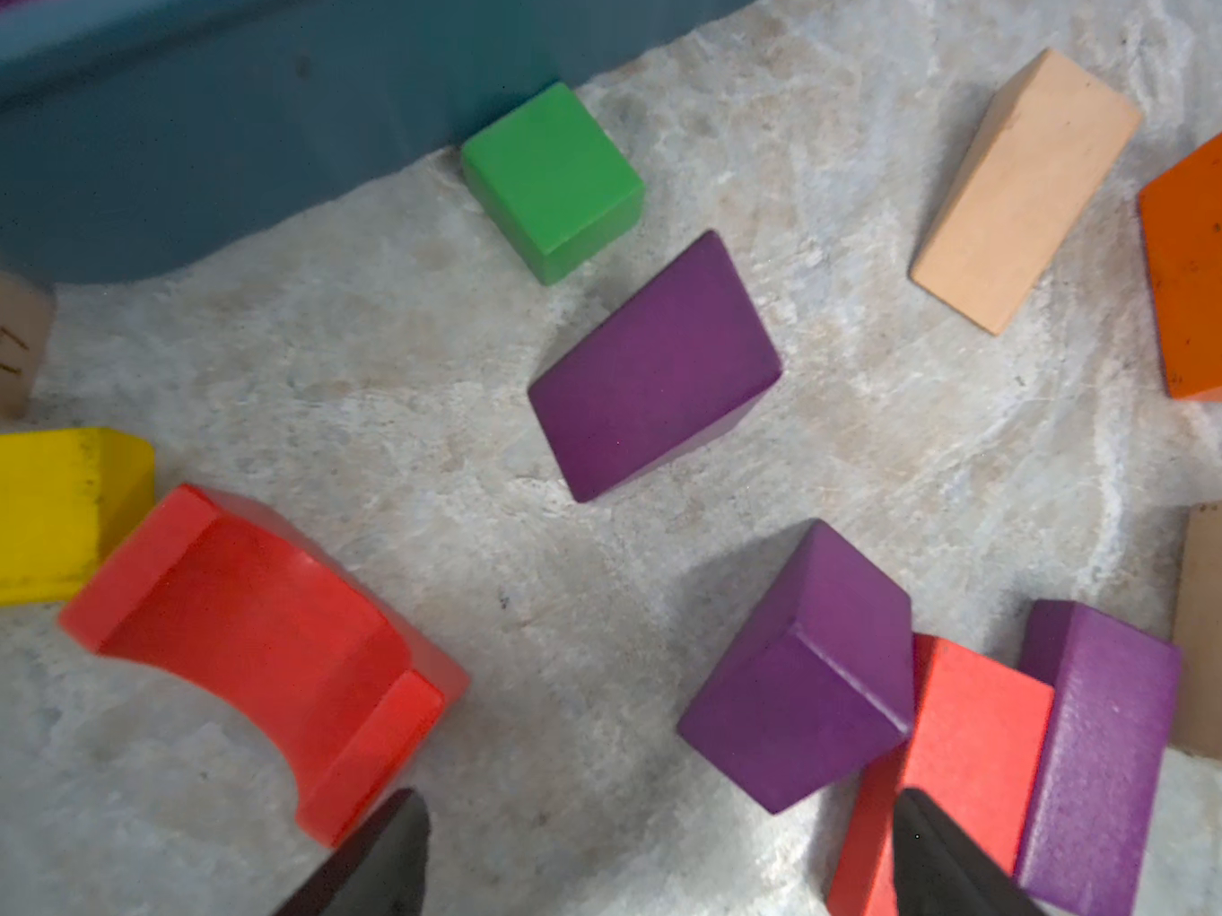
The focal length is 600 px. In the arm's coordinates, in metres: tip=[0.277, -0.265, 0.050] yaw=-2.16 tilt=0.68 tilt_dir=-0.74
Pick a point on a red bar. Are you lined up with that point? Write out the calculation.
Red bar: at (970, 744)
Where the gripper would land if lowered vertically: (643, 751)
Error right in the image ≈ 0.067 m
Error up in the image ≈ 0.003 m
Image right, in the arm's axes = (cos(yaw), sin(yaw)) = (cos(-2.16), sin(-2.16)) = (-0.556, -0.831)
Image up, in the arm's axes = (-sin(yaw), cos(yaw)) = (0.831, -0.556)
Move = error right × image right + error up × image up = 0.067 × (-0.556, -0.831) + 0.003 × (0.831, -0.556) = (-0.035, -0.057) m
Goal = tip + move = (0.277, -0.265) + (-0.035, -0.057) = (0.242, -0.322) m
Distance to move = √((-0.035)² + (-0.057)²) = 0.067 m
Lined up (within 0.02 m)? 0.067 ≥ 0.02, so no
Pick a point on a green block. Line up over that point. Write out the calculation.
Green block: at (552, 181)
Where the gripper would land if lowered vertically: (643, 751)
Error right in the image ≈ -0.023 m
Error up in the image ≈ 0.115 m
Image right, in the arm's axes = (cos(yaw), sin(yaw)) = (cos(-2.16), sin(-2.16)) = (-0.556, -0.831)
Image up, in the arm's axes = (-sin(yaw), cos(yaw)) = (0.831, -0.556)
Move = error right × image right + error up × image up = -0.023 × (-0.556, -0.831) + 0.115 × (0.831, -0.556) = (0.108, -0.045) m
Goal = tip + move = (0.277, -0.265) + (0.108, -0.045) = (0.385, -0.310) m
Distance to move = √(0.108² + (-0.045)²) = 0.117 m
Lined up already (within 0.02 m)? 0.117 ≥ 0.02, so no
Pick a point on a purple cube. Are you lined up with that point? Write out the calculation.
Purple cube: at (802, 667)
Where the gripper would land if lowered vertically: (643, 751)
Error right in the image ≈ 0.027 m
Error up in the image ≈ 0.019 m
Image right, in the arm's axes = (cos(yaw), sin(yaw)) = (cos(-2.16), sin(-2.16)) = (-0.556, -0.831)
Image up, in the arm's axes = (-sin(yaw), cos(yaw)) = (0.831, -0.556)
Move = error right × image right + error up × image up = 0.027 × (-0.556, -0.831) + 0.019 × (0.831, -0.556) = (0.001, -0.033) m
Goal = tip + move = (0.277, -0.265) + (0.001, -0.033) = (0.278, -0.298) m
Distance to move = √(0.001² + (-0.033)²) = 0.033 m
Lined up (within 0.02 m)? 0.033 ≥ 0.02, so no
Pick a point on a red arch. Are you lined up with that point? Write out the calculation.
Red arch: at (261, 657)
Where the gripper would land if lowered vertically: (643, 751)
Error right in the image ≈ -0.073 m
Error up in the image ≈ 0.021 m
Image right, in the arm's axes = (cos(yaw), sin(yaw)) = (cos(-2.16), sin(-2.16)) = (-0.556, -0.831)
Image up, in the arm's axes = (-sin(yaw), cos(yaw)) = (0.831, -0.556)
Move = error right × image right + error up × image up = -0.073 × (-0.556, -0.831) + 0.021 × (0.831, -0.556) = (0.058, 0.049) m
Goal = tip + move = (0.277, -0.265) + (0.058, 0.049) = (0.335, -0.216) m
Distance to move = √(0.058² + 0.049²) = 0.076 m
Lined up (within 0.02 m)? 0.076 ≥ 0.02, so no
